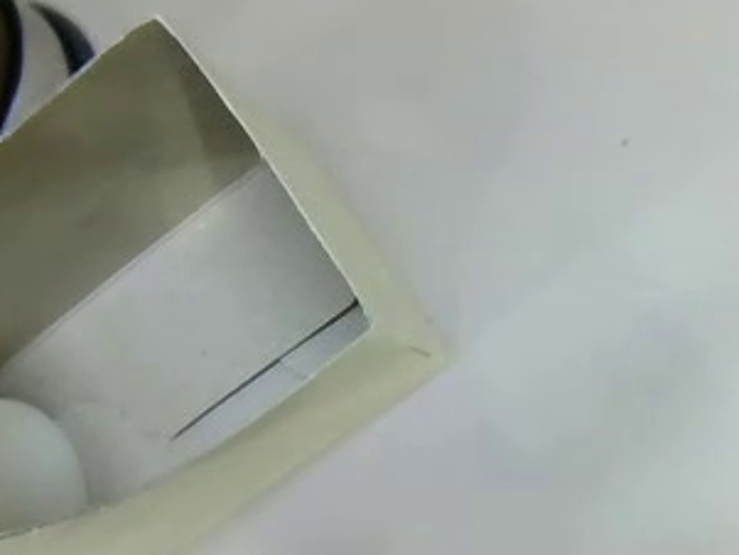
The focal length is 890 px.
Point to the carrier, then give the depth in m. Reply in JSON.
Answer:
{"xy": [143, 322], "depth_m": 0.271}

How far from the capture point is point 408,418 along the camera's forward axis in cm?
24.4

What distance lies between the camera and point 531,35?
259mm

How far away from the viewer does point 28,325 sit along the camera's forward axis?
0.269m

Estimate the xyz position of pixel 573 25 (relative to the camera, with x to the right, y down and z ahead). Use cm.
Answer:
(5.9, -7.7, 25.6)

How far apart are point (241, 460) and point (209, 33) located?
5.99 inches

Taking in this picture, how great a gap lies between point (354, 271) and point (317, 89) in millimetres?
90

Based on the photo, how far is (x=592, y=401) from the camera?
232mm

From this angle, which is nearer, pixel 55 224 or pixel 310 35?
pixel 55 224

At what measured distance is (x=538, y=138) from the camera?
25.1 centimetres

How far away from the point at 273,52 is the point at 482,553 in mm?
166

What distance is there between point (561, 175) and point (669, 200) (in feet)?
0.103

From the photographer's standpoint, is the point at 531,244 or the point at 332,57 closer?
the point at 531,244

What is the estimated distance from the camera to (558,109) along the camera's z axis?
25.2 cm

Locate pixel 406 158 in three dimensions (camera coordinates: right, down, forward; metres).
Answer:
(0.010, -0.035, 0.260)

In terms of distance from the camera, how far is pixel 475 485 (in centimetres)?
23.5

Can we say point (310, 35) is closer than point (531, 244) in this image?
No

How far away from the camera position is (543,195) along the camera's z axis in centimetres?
24.7
